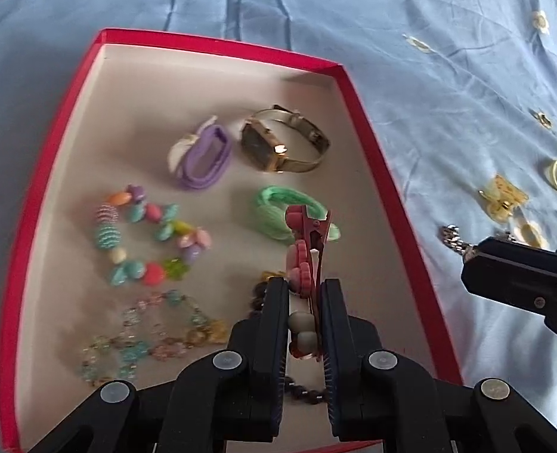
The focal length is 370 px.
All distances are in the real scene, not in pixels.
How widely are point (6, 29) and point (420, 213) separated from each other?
1.472ft

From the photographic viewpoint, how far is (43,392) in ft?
0.427

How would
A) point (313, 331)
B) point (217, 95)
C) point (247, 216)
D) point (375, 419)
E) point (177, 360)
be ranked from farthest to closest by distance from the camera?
point (217, 95) > point (247, 216) > point (177, 360) > point (313, 331) > point (375, 419)

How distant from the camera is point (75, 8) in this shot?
32.2cm

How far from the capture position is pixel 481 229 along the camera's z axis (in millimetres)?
267

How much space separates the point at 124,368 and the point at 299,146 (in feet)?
0.621

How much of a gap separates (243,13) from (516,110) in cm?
37.3

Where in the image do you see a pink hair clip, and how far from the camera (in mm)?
[311, 239], 135 mm

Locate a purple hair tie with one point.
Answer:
[203, 161]

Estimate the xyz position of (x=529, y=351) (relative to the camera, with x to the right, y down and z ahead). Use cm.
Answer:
(16.6, 8.9, 19.5)

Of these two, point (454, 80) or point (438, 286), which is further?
point (454, 80)

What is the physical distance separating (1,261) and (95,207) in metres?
0.070

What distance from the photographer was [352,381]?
77 mm

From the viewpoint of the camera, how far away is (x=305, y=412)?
161 mm

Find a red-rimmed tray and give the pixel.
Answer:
(376,159)

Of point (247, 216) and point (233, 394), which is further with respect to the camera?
point (247, 216)

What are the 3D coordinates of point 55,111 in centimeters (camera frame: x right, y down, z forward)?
(-17.4, -8.4, 23.6)

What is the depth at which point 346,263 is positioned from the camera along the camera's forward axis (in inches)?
8.56

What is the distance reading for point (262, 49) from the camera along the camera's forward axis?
11.04 inches

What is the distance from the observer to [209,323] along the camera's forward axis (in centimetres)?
17.5

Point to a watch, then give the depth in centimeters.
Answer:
(280, 147), 22.8 centimeters
